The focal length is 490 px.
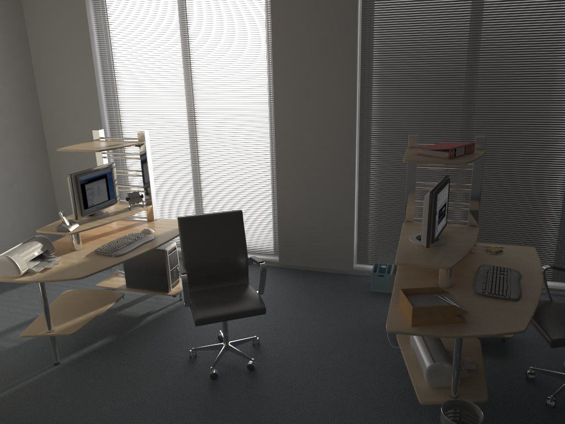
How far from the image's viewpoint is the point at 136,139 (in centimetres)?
437

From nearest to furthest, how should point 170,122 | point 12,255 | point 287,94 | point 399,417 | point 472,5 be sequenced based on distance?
point 399,417, point 12,255, point 472,5, point 287,94, point 170,122

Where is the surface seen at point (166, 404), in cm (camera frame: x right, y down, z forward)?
(-76, 126, 320)

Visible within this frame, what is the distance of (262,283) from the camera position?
11.3ft

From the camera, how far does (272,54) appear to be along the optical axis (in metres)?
4.62

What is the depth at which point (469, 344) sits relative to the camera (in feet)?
10.7

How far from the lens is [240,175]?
5294 millimetres

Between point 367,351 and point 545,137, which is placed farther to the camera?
point 545,137

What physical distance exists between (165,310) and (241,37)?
2729mm

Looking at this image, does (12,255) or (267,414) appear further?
(12,255)

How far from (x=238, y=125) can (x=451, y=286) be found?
2.79m

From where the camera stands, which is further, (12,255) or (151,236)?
(151,236)

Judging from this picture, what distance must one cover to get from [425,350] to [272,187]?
2613 millimetres

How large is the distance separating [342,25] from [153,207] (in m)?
2.38

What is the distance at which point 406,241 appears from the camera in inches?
135

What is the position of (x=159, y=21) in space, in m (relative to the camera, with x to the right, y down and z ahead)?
(-1.23, -1.91, 4.92)

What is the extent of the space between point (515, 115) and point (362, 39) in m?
1.49

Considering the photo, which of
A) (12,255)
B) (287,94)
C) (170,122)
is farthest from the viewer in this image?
(170,122)

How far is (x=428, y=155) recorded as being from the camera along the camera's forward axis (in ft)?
11.0

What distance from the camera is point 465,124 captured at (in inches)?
172

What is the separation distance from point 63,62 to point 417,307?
4.63m

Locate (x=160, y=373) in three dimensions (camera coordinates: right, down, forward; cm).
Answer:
(-88, 116, 352)

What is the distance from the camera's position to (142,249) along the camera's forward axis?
385 cm
